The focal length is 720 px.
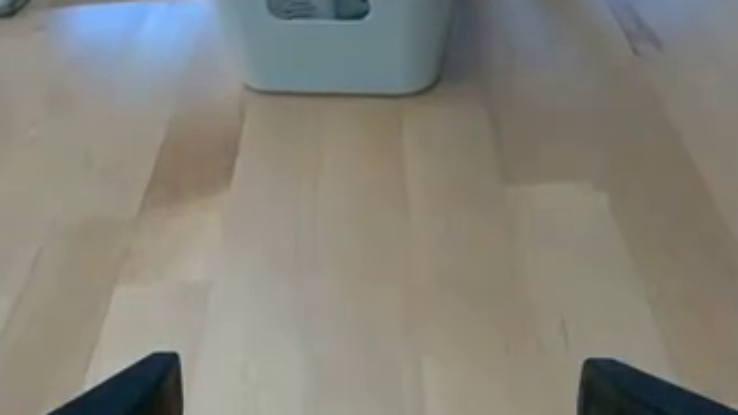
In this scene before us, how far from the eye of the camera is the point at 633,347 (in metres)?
0.29

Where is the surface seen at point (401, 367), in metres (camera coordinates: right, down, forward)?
(0.012, 0.064, 0.283)

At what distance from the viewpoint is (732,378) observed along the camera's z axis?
10.75 inches

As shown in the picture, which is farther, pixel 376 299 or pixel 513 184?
pixel 513 184

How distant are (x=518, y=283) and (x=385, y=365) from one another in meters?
0.07

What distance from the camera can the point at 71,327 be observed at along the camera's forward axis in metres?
0.31

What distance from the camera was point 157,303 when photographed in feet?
1.03

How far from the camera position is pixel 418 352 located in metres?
0.29

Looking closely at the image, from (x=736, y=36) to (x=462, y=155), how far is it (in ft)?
0.66

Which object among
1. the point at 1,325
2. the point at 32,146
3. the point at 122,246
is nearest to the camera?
the point at 1,325

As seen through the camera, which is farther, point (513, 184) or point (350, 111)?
point (350, 111)

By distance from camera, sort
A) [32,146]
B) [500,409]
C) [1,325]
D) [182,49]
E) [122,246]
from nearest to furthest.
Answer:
1. [500,409]
2. [1,325]
3. [122,246]
4. [32,146]
5. [182,49]

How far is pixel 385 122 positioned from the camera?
0.41 m

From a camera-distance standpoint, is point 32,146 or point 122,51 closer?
point 32,146

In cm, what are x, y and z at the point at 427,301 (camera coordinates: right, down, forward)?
(2.4, 4.1, 30.9)

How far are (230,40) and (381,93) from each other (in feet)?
0.31

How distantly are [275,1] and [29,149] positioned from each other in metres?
0.17

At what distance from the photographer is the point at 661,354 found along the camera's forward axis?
11.14 inches

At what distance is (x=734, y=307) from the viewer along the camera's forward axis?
0.30 m

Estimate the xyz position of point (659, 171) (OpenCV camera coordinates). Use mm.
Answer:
(141, -17, 367)

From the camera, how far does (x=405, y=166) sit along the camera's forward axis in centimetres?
38.1

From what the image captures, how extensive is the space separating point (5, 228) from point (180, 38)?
0.674 ft
